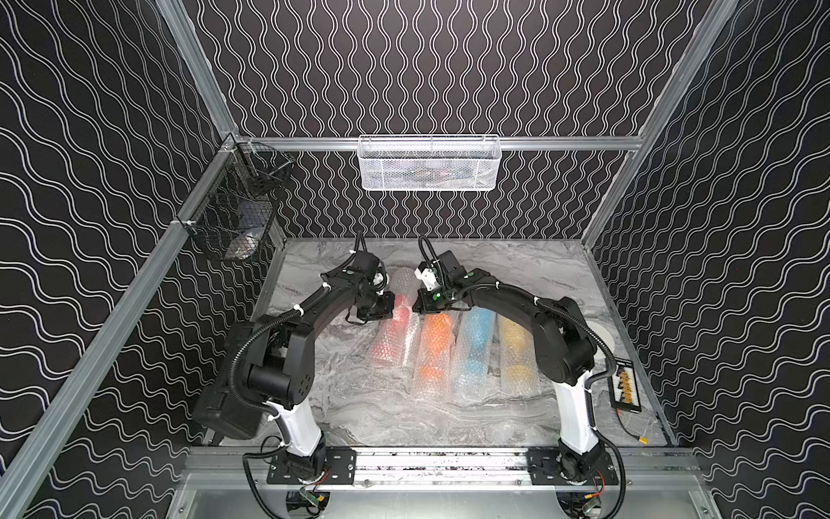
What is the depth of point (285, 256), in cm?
118.9
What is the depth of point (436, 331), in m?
0.89
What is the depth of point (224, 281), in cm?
91.8
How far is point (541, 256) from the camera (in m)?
1.18
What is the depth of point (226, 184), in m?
0.94
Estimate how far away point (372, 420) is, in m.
0.83
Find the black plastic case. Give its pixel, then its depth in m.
(225, 411), 0.667 m
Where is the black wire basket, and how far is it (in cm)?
(231, 213), 95.2 cm
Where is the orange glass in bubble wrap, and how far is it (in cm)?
(432, 379), 81.1 cm
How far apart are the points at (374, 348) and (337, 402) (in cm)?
17.1
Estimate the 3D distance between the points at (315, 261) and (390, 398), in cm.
56.8
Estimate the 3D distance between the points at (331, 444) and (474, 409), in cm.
37.3
